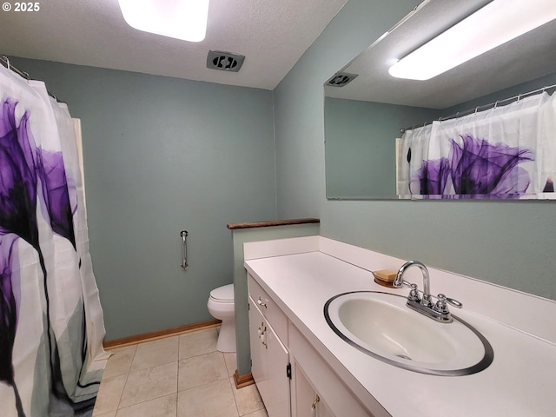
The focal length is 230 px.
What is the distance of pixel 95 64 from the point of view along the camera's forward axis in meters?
1.80

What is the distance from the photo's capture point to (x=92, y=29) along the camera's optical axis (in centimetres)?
144

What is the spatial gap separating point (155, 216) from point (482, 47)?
2.25m

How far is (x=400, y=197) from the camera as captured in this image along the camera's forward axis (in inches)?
41.5

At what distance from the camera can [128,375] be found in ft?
5.28

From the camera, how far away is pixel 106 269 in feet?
6.23

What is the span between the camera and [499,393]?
47 centimetres

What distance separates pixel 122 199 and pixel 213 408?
5.46ft

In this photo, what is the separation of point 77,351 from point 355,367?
6.12 ft

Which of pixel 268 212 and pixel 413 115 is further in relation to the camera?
pixel 268 212

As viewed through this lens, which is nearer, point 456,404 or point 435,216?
point 456,404

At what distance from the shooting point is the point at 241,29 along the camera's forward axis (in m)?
1.48

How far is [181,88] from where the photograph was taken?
6.69 ft

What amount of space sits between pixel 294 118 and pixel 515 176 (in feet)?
4.99

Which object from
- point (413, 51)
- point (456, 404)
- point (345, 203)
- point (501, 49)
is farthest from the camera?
point (345, 203)

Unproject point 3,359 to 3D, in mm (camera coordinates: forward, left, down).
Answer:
(994, 1191, 655)

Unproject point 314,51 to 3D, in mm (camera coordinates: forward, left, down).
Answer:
(1604, -259, -1100)

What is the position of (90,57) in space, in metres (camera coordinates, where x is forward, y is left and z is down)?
(1.71, 1.40, -1.13)

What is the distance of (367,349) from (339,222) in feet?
3.01

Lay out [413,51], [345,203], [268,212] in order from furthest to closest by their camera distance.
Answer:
[268,212] → [345,203] → [413,51]

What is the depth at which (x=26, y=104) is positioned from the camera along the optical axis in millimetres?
1187

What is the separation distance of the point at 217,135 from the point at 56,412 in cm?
211

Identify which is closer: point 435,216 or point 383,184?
point 435,216
